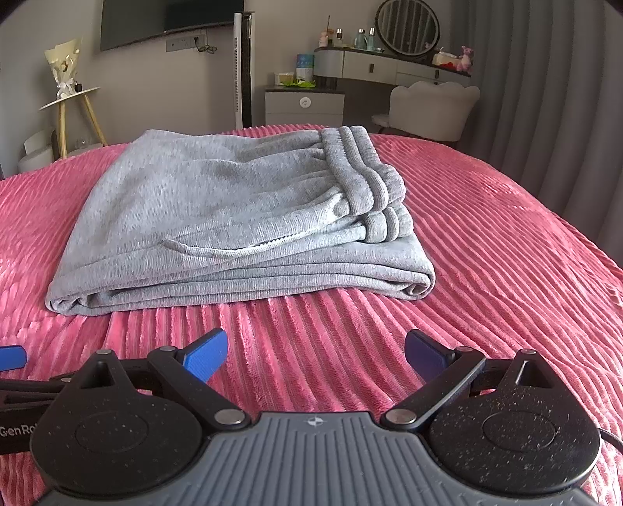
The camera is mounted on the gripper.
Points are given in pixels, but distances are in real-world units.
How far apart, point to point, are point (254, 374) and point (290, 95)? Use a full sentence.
Point (254, 374) and point (290, 95) sit about 54 inches from each other.
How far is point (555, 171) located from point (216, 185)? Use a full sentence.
Measured point to point, point (555, 171) and point (216, 185) are 47 inches apart.
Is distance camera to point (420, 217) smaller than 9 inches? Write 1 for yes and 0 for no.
0
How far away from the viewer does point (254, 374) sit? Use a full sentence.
Relative to the camera, point (254, 374) sits at a depth of 6 inches.
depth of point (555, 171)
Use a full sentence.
The camera sees point (555, 171) at a depth of 32 inches.
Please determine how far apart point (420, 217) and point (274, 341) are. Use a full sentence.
The distance separating point (420, 217) and point (274, 341) is roughly 9 inches.
